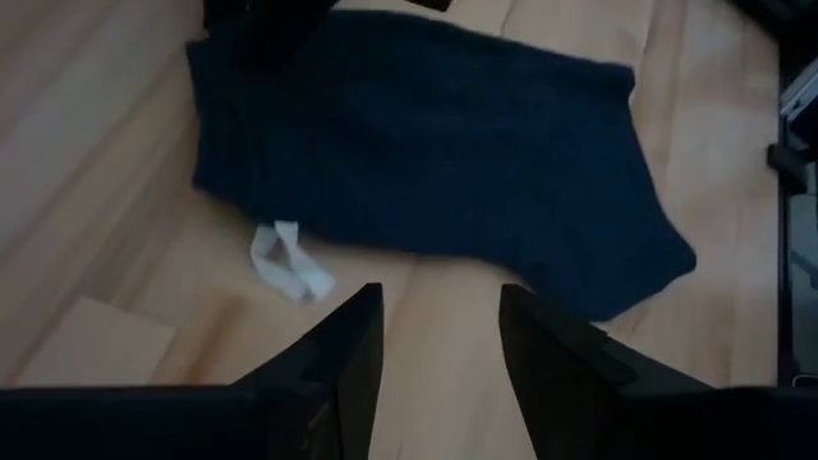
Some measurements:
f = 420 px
Input: I need to center on the white tag. Shift left or right?
Output: Left for the white tag.
Input: How far is the fingertip position from the navy cloth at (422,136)?
Output: About 0.174 meters from the navy cloth.
Input: How far ahead, along the approach direction, is the white tag from the gripper fingers?
Output: That'd be 0.096 meters.
